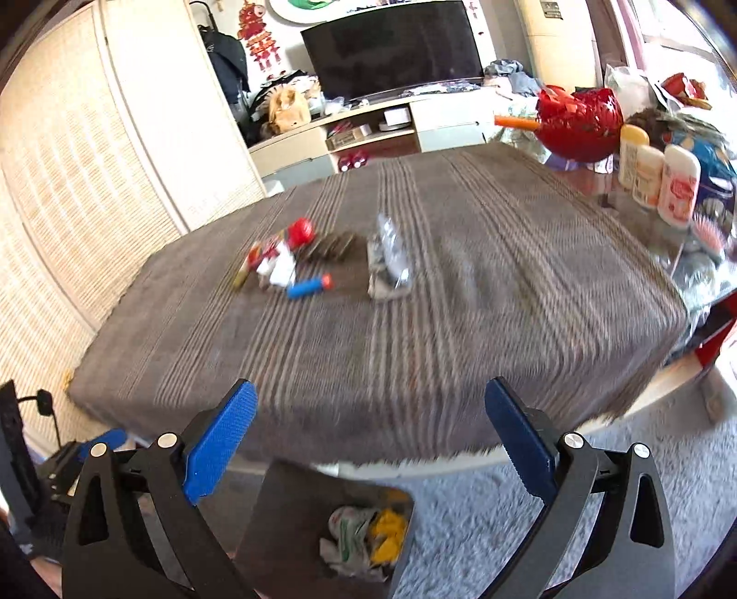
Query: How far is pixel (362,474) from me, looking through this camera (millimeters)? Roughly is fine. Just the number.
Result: 290
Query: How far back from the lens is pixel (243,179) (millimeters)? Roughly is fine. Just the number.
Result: 1039
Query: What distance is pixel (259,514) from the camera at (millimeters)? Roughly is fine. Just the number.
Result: 260
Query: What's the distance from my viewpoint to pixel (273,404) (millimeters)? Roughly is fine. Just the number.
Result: 198
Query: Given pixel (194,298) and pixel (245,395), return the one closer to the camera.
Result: pixel (245,395)
